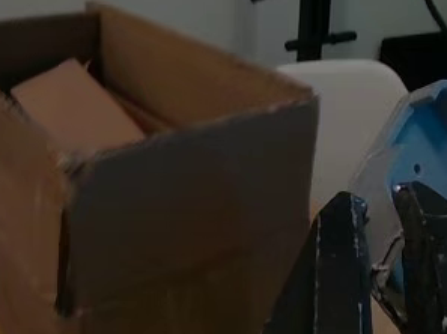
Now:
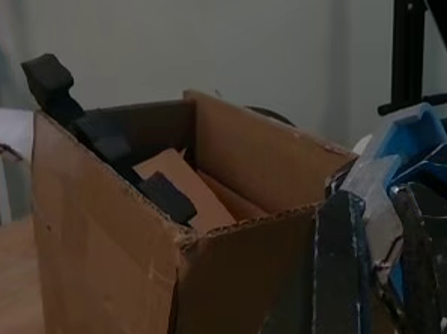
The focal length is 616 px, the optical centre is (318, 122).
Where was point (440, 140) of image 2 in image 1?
moved
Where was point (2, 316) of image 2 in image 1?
out of view
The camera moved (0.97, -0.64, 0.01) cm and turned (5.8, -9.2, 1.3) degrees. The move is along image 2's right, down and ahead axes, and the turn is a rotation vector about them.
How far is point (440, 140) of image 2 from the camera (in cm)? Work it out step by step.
In image 1: it moved, so can't triangulate
Depth by eye ≈ 18.6 cm
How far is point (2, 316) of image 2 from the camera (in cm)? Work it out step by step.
In image 1: out of view, so can't triangulate
Depth by eye ≈ 50.5 cm
